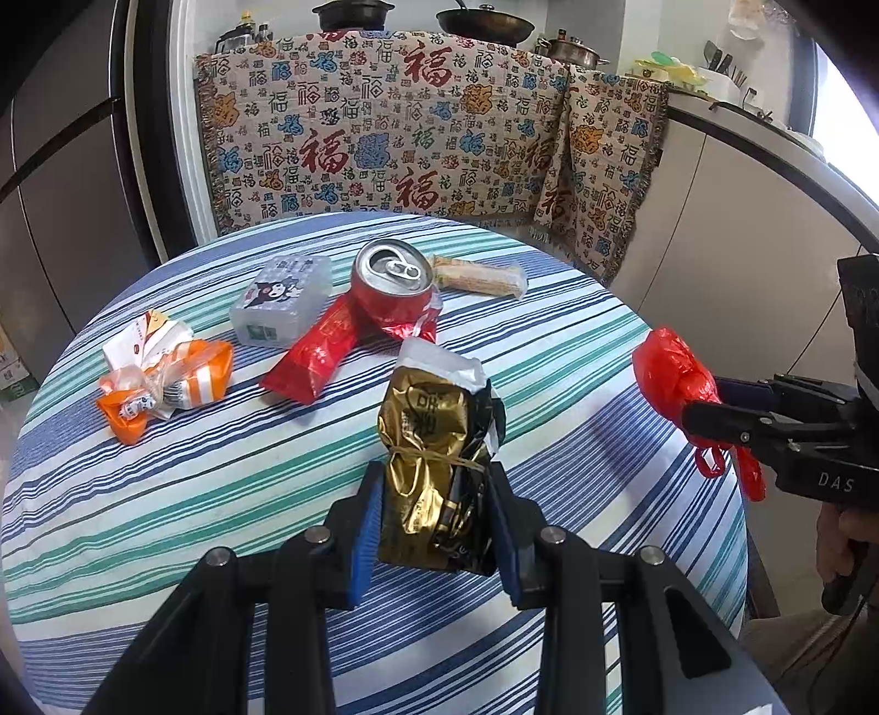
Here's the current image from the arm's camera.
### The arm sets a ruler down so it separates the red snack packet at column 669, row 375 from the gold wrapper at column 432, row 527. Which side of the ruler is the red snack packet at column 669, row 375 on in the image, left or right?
Right.

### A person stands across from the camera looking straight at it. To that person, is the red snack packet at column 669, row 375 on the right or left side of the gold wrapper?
Left.

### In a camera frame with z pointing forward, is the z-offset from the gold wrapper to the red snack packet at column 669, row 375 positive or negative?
Positive.

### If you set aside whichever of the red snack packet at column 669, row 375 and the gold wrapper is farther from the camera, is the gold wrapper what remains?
Yes.

